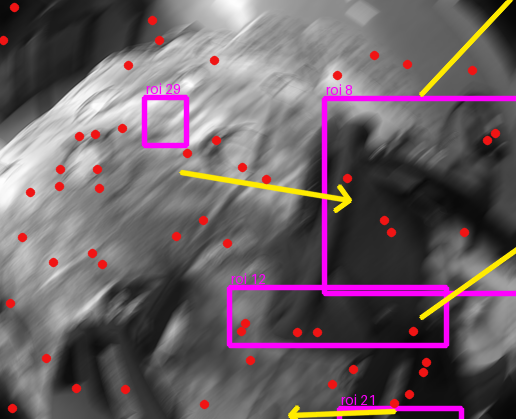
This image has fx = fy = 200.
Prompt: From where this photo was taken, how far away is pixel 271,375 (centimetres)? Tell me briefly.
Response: About 10.3 cm.

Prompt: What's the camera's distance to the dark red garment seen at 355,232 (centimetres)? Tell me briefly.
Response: Somewhere near 12.1 cm.

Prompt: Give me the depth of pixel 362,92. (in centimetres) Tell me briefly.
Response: The depth is 55.2 cm.

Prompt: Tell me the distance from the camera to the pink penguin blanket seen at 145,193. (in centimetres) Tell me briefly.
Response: I'd say 10.8 cm.

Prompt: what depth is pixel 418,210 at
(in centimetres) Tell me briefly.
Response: 14.5 cm from the camera.

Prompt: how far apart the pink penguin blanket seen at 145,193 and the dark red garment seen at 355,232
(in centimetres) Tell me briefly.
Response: Around 13.7 cm.

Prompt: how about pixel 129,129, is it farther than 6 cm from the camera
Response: yes

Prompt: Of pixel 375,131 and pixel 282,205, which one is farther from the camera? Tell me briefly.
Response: Pixel 375,131 is the more distant one.

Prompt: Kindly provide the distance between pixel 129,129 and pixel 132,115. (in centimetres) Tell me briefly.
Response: Close to 3.0 cm.

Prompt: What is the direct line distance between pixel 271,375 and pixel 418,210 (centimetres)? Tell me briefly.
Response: It comes to 19.1 cm.

